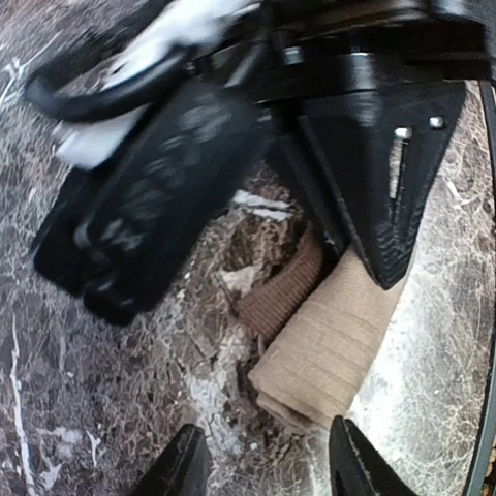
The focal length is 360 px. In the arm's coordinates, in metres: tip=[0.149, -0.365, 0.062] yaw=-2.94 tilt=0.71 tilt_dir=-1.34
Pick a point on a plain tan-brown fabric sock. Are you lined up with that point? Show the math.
Plain tan-brown fabric sock: pixel (308, 376)
Going straight down, the gripper lands at: (270, 413)
Offset right in the image ≈ 0.014 m
Offset up in the image ≈ 0.015 m
Image right, in the arm's axes = (cos(yaw), sin(yaw)) = (cos(-2.94), sin(-2.94)) = (-0.980, -0.200)
Image up, in the arm's axes = (-sin(yaw), cos(yaw)) = (0.200, -0.980)
Move = offset right × image right + offset up × image up = 0.014 × (-0.980, -0.200) + 0.015 × (0.200, -0.980) = (-0.011, -0.018) m
New position = tip + move = (0.149, -0.365) + (-0.011, -0.018) = (0.138, -0.383) m
Distance to move = √((-0.011)² + (-0.018)²) = 0.021 m
Lined up (within 0.02 m)? 0.021 ≥ 0.02, so no
